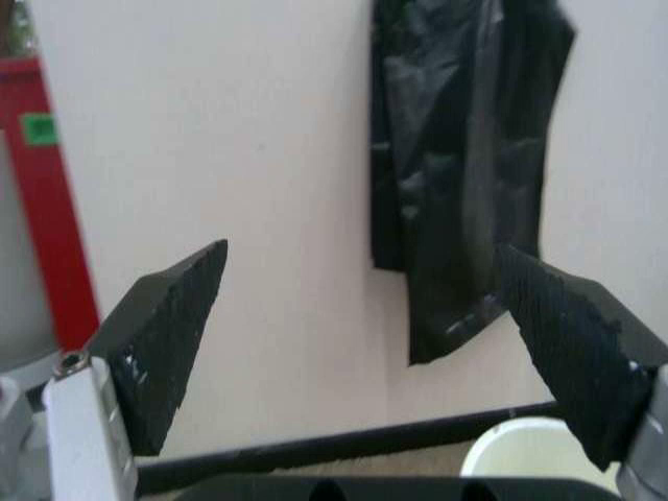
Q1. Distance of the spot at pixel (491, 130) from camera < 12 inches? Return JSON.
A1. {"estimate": false}

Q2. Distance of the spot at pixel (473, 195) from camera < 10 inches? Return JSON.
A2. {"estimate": false}

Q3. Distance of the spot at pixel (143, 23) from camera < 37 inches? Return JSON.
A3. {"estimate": true}

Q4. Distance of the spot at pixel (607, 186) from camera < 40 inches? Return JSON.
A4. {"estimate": true}

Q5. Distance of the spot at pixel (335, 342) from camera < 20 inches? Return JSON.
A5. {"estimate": false}

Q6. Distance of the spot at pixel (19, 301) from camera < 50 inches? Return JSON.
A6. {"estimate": true}

